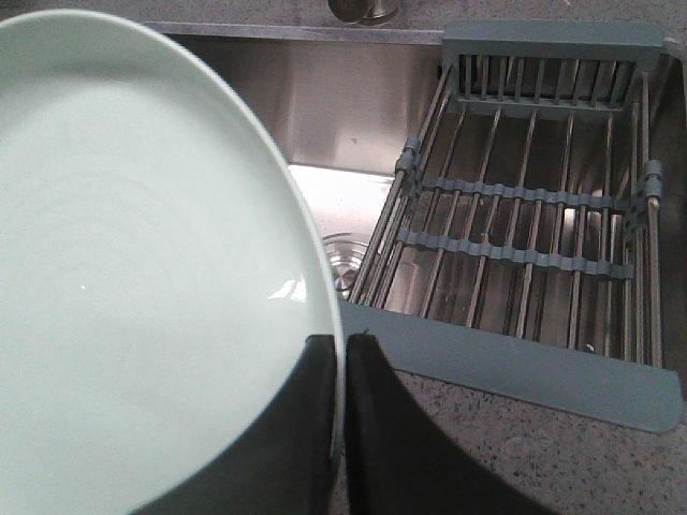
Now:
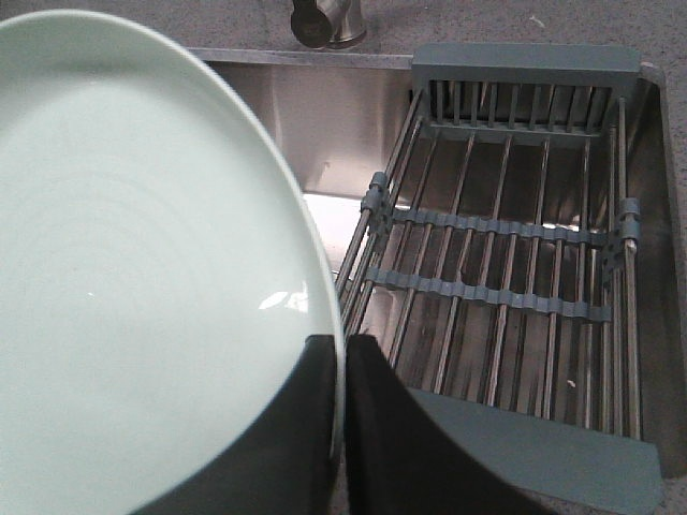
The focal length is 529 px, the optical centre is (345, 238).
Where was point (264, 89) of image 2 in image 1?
[296, 66]
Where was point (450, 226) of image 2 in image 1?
[477, 193]
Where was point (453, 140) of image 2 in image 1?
[480, 114]
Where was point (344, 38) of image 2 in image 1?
[376, 14]
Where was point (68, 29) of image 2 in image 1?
out of view
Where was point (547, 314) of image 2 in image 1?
[571, 272]
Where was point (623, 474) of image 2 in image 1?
[646, 396]
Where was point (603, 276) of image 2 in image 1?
[625, 237]
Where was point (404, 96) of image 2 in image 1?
[433, 71]
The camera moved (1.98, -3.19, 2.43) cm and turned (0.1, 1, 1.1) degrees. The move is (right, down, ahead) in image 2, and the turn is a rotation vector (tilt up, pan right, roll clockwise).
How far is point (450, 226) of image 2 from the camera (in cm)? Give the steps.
In image 1: (477, 193)
Lens distortion: small
With the camera's turn undone = (477, 193) rotated by (-0.1, -1, -1.1) degrees = (466, 192)
Shift in y = 192 - 226 = -34 px
Pixels from centre = 192 - 238 = -46 px
Depth = (focal length * move down - pixels from centre * move ahead) / shift = (529 * (-3.19) - (-46) * 2.43) / (-34) = (-1687.51 - (-111.78)) / (-34) = -1575.73 / (-34) = 46.3 cm
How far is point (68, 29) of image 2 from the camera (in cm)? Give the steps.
In image 1: out of view, so can't triangulate
Depth by eye ≈ 16.3 cm
